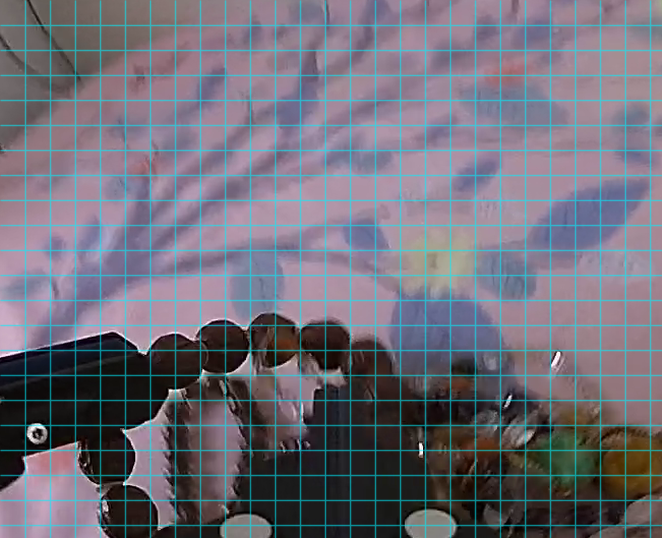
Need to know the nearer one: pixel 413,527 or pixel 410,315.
Comparing how far pixel 413,527 and pixel 410,315 are from the camera, the nearer is pixel 413,527.
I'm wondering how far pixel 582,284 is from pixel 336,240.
Pixel 336,240 and pixel 582,284 sit about 106 mm from each other.
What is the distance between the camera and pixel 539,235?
Pixel 539,235 lies at roughly 220 mm from the camera.
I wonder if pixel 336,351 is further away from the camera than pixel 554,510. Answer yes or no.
Yes.
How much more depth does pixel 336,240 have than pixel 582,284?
Seen from the camera, pixel 336,240 lies further off than pixel 582,284 by about 66 mm.
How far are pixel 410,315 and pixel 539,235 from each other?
The distance from pixel 410,315 to pixel 539,235 is 56 mm.
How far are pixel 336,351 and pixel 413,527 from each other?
From pixel 336,351 to pixel 413,527 it is 104 mm.
